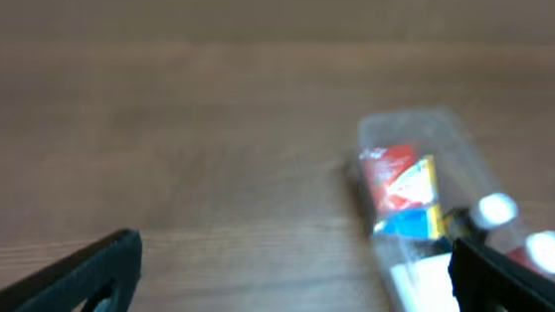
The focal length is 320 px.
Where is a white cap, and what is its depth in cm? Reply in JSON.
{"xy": [495, 211], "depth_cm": 33.1}
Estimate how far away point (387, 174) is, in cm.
40.5
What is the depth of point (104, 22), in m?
0.562
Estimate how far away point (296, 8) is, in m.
0.587
